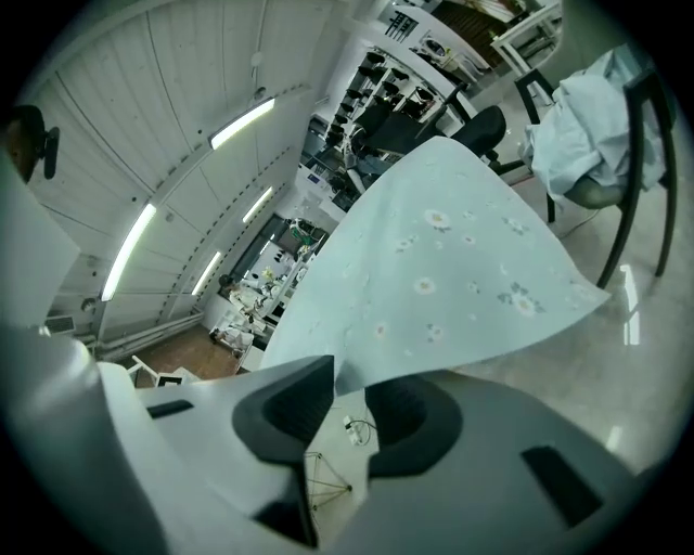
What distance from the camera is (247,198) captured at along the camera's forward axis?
366.9cm

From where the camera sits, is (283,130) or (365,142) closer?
(365,142)

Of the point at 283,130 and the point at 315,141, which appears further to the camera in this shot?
the point at 315,141

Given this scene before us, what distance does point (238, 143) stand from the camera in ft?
6.763

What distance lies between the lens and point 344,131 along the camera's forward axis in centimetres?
248.8

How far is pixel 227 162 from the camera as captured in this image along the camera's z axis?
216.1cm

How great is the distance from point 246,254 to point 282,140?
3.519m

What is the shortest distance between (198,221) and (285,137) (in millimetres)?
2862

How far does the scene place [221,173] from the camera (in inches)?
88.24

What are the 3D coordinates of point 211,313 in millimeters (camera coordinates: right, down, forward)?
(-4079, 1175, 4018)

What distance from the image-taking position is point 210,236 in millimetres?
3039

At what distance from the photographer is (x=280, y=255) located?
5.083m

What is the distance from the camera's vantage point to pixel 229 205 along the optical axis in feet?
10.324

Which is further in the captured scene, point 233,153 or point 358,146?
point 233,153

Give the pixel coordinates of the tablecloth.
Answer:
[454,271]

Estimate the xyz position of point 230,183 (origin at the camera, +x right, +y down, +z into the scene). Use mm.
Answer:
(-2414, -1893, 2681)

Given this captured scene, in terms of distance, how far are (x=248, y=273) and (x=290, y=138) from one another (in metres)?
4.139

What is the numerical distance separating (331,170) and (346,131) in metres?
4.361
